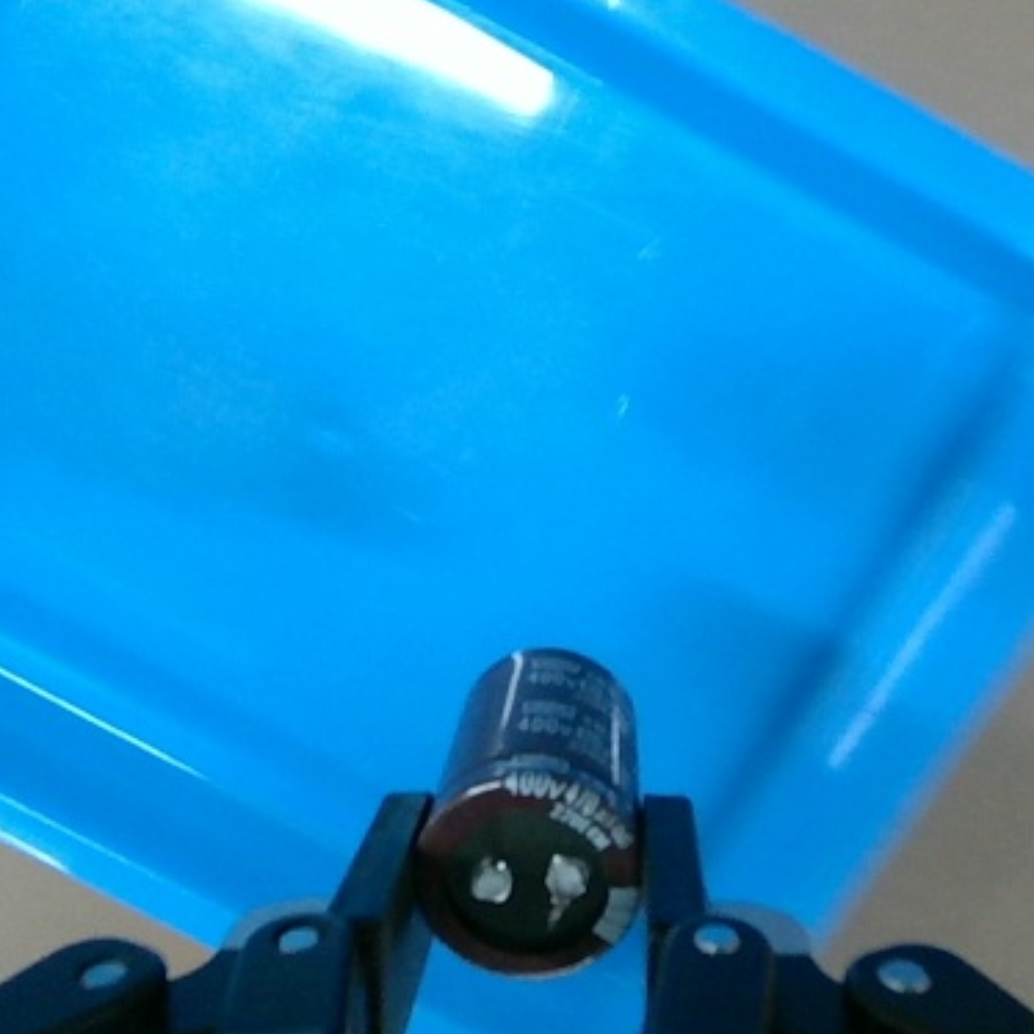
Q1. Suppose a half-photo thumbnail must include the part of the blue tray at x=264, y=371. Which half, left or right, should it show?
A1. left

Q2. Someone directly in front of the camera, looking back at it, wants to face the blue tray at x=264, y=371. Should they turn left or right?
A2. right

